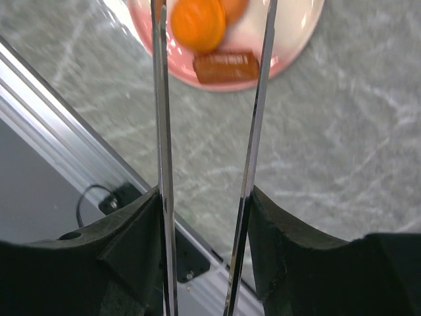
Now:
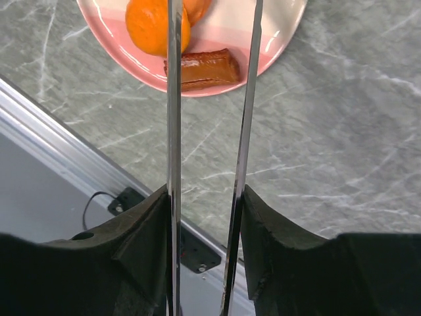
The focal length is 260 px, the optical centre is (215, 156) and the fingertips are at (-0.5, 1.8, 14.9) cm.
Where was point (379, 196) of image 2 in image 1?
[360, 195]
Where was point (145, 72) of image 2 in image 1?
[174, 64]
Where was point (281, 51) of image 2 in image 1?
[292, 60]
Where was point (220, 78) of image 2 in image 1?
[241, 76]
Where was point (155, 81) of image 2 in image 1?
[181, 74]
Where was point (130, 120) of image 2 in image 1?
[145, 111]
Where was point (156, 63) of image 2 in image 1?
[187, 57]
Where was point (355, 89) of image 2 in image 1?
[346, 97]
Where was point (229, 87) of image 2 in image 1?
[245, 86]
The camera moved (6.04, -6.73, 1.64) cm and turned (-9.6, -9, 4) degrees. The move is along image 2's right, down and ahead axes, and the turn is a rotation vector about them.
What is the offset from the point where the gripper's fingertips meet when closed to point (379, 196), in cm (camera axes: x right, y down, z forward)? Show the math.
Same point in image 1: (360, 195)
Lens distortion: small
Without the rotation = (360, 195) rotated by (9.6, 9, -4) degrees = (419, 140)
Shift in y = 140 − 196 = -56 px
Pixels from centre = 140 − 156 = -16 px
Depth = (focal length × move down − pixels from centre × move ahead) / shift = (260 × (-6.73) − (-16) × 1.64) / (-56) = (-1749.8 − (-26.24)) / (-56) = -1723.56 / (-56) = 30.8 cm
Right of the camera ≈ 19.7 cm
Down from the camera ≈ 4.8 cm
From the fingertips = (right, down, depth) − fingertips = (19.7, 4.8, 30.8) − (-0.5, 1.8, 14.9) = (20.2, 3.0, 15.9) cm
Between the fingers? no
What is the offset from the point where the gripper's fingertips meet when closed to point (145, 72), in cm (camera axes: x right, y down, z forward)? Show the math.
Same point in image 1: (174, 64)
Lens distortion: small
Without the rotation = (174, 64) rotated by (9.6, 9, -4) degrees = (205, 15)
Shift in x = 205 − 145 = 60 px
Pixels from centre = 205 − 215 = -10 px
Depth = (focal length × move right − pixels from centre × move ahead) / shift = (260 × 6.04 − (-10) × 1.64) / 60 = (1570.4 − (-16.4)) / 60 = 1586.8 / 60 = 26.4 cm
Right of the camera = (x − centre x) × depth / focal length = (145 − 215) × 26.4 / 260 = -7.1 cm
Down from the camera = (y − centre y) × depth / focal length = (72 − 156) × 26.4 / 260 = -8.5 cm
From the fingertips = (right, down, depth) − fingertips = (-7.1, -8.5, 26.4) − (-0.5, 1.8, 14.9) = (-6.6, -10.3, 11.5) cm
Between the fingers? no
